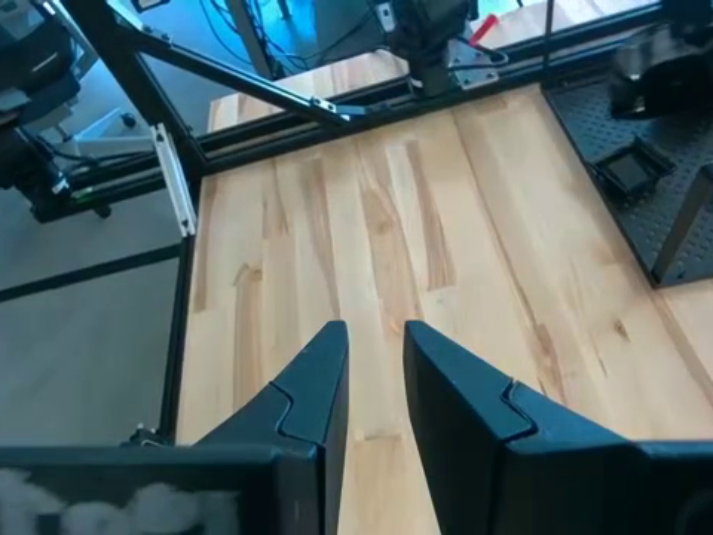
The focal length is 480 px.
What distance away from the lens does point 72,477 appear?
0.108ft

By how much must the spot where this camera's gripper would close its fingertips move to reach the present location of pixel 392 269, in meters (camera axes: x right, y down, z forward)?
(0.034, -0.015, 0.434)

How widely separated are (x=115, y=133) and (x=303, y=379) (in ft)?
8.587

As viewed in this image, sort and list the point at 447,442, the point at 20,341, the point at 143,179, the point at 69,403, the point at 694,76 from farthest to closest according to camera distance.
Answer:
the point at 20,341
the point at 69,403
the point at 143,179
the point at 694,76
the point at 447,442

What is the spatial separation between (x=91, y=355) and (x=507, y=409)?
1.871 m

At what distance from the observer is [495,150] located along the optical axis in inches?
23.88

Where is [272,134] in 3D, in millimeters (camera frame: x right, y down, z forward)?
(-125, -198, 713)

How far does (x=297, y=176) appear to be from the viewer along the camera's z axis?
2.193ft

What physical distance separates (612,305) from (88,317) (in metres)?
1.800

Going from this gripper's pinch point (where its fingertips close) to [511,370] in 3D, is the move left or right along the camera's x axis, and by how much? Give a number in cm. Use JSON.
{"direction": "right", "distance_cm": 13.6}

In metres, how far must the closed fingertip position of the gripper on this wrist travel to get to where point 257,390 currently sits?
0.419

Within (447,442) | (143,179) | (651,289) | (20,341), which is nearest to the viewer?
(447,442)

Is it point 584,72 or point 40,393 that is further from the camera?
point 40,393

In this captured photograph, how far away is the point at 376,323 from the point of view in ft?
1.676

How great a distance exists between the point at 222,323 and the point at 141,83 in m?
0.311

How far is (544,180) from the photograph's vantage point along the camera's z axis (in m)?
0.563

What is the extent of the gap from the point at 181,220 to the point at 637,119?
0.586 meters

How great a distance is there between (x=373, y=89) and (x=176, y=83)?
0.317 metres

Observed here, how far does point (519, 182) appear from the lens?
57.1 cm

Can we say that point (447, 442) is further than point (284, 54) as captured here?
No

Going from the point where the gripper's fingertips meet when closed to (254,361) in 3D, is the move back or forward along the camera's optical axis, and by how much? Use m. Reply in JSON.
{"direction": "forward", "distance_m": 0.410}

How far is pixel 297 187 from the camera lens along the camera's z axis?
25.78 inches

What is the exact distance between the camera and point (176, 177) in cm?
64.3

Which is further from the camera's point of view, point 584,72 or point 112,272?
point 112,272

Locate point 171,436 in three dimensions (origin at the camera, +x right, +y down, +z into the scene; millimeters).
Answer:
(-189, 172, 488)

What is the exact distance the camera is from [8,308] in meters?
1.898

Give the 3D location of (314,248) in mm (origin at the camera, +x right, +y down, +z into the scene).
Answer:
(-52, -23, 588)
